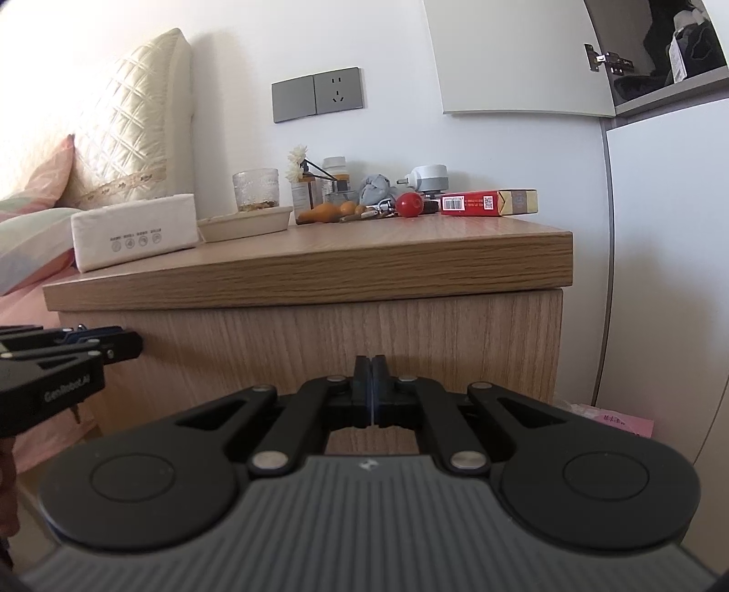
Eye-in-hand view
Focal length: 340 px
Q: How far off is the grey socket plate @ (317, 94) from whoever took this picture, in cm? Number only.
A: 56.7
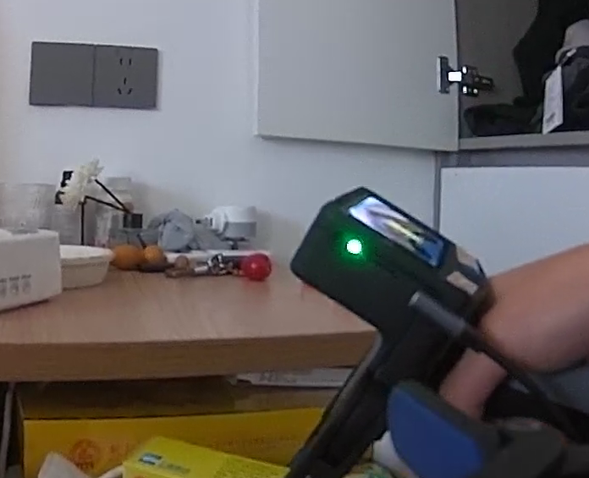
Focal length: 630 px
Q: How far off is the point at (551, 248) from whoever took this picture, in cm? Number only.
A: 80.3
